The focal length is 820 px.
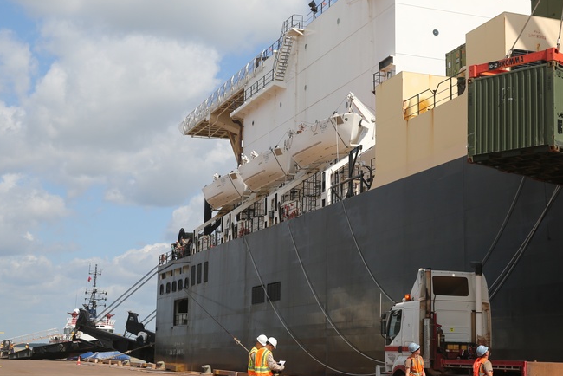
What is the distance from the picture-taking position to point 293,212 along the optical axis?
25.4 meters

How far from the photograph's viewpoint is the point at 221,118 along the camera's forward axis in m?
37.9

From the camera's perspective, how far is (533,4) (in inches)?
752

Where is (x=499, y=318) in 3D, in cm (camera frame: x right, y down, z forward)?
(406, 244, 1515)

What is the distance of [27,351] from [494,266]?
148ft

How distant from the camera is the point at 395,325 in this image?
1518 cm

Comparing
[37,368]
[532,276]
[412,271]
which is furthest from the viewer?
[37,368]

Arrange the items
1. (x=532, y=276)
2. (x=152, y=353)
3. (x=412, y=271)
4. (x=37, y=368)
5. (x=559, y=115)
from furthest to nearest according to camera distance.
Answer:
(x=152, y=353), (x=37, y=368), (x=412, y=271), (x=532, y=276), (x=559, y=115)

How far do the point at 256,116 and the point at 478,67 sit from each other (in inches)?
860

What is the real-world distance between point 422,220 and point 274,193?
10.2m

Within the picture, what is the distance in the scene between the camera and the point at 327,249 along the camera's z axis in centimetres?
2192

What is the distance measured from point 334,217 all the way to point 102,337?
1142 inches

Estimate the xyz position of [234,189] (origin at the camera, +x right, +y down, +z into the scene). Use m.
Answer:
(-1.76, 0.05, 31.18)

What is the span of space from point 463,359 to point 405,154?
22.0ft

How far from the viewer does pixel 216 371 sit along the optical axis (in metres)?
30.0

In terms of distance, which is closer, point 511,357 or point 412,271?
point 511,357

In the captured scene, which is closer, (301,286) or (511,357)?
(511,357)

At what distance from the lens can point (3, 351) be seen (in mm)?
64622

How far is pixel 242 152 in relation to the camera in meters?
37.0

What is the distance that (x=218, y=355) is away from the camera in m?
30.2

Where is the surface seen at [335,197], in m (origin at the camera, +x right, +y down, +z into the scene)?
(1.52, 0.28, 23.10)

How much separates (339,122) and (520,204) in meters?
8.61

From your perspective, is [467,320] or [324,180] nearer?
[467,320]
